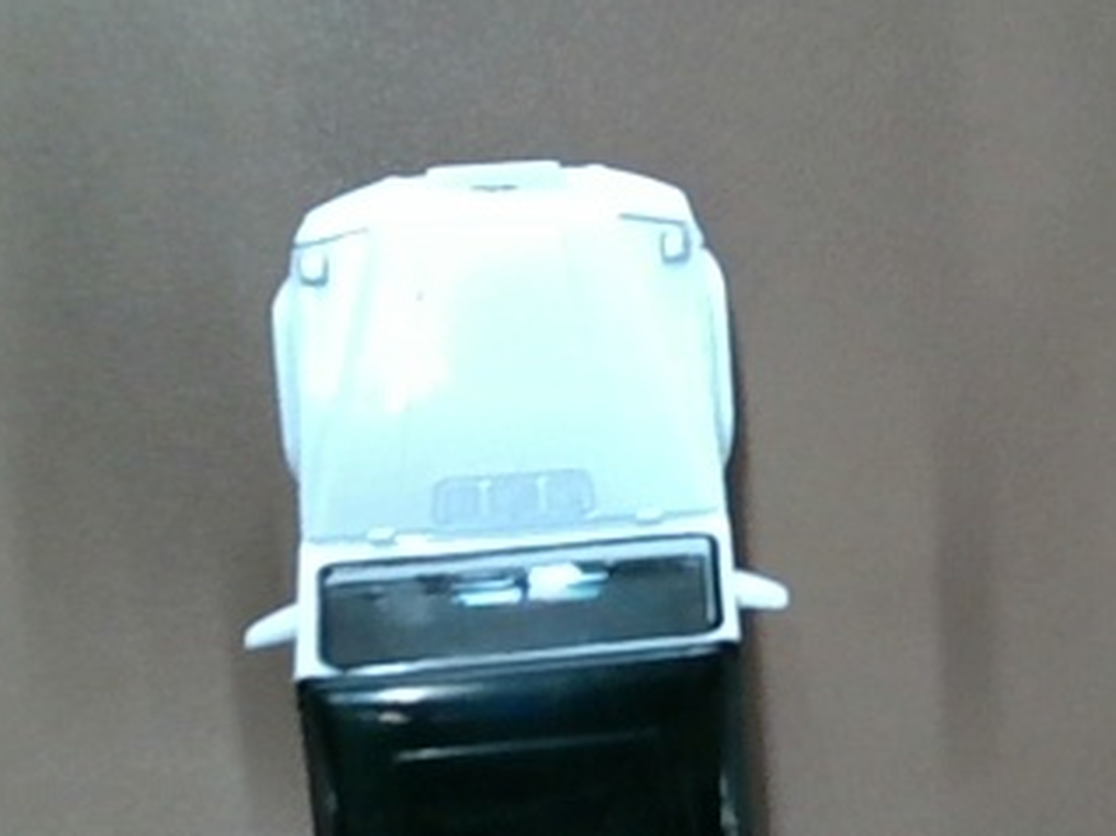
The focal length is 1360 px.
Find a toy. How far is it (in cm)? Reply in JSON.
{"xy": [505, 348], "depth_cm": 14.9}
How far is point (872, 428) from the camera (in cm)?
18.3
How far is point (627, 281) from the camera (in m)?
0.151
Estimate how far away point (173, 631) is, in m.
0.177
